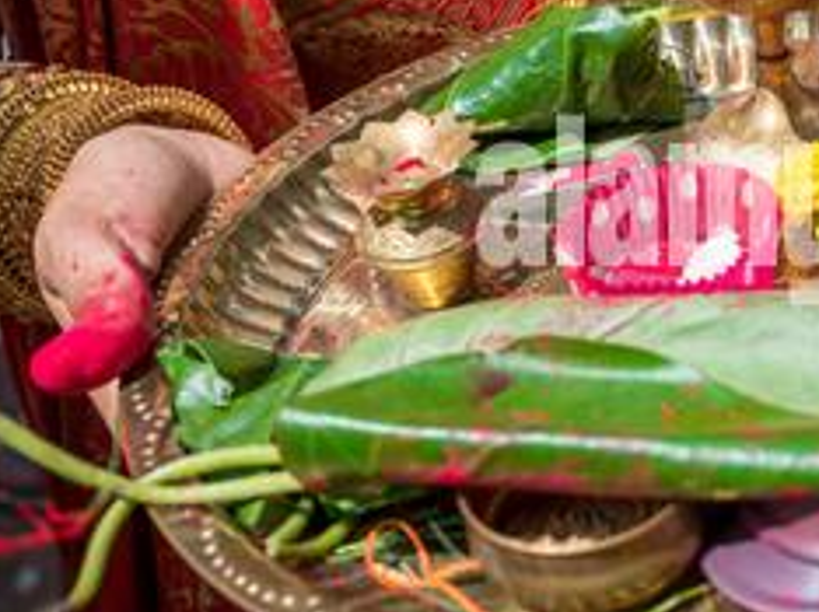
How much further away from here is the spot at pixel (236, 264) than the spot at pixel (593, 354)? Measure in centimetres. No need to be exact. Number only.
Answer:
11
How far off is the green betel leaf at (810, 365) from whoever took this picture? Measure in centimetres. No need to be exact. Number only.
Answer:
68
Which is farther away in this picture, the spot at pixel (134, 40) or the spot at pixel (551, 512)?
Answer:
spot at pixel (134, 40)
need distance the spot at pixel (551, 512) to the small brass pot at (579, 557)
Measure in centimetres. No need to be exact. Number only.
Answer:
3
